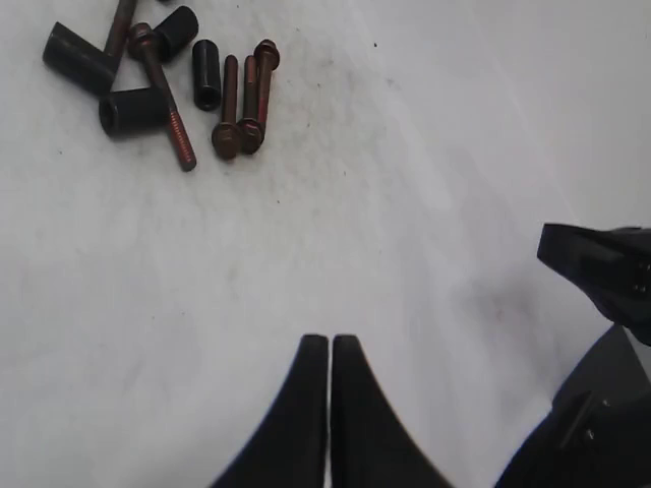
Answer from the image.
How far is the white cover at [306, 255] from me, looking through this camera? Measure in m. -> The depth is 0.27 meters.
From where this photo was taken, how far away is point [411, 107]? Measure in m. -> Approximately 0.45 meters.
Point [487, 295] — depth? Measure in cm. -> I'd estimate 36 centimeters.
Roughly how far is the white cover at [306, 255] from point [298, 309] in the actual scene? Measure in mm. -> They're about 35 millimeters apart.
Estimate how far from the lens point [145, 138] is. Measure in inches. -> Looks like 10 inches.
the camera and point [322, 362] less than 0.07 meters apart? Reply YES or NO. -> NO
